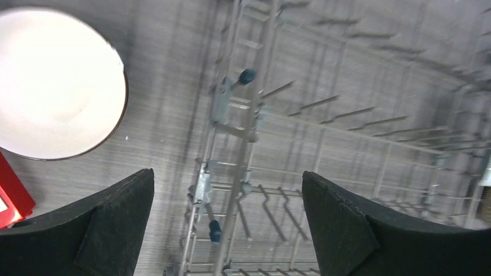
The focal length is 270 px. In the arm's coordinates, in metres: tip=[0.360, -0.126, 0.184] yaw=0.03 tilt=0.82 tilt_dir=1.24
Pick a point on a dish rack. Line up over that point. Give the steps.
Dish rack: at (322, 115)
Going straight down, the gripper lands at: (179, 145)
Error right in the picture ≈ 0.191 m
Error up in the picture ≈ 0.033 m
Picture right, in the arm's axes = (cos(yaw), sin(yaw)) = (cos(0.03), sin(0.03)) = (1.000, 0.030)
Picture up, in the arm's axes = (-sin(yaw), cos(yaw)) = (-0.030, 1.000)
Move = error right * picture right + error up * picture up = 0.191 * (1.000, 0.030) + 0.033 * (-0.030, 1.000) = (0.190, 0.039) m
Goal = tip + move = (0.360, -0.126) + (0.190, 0.039) = (0.550, -0.087) m
Length of the move = sqrt(0.190^2 + 0.039^2) = 0.194 m
Lined up already (within 0.02 m)? 0.194 >= 0.02, so no
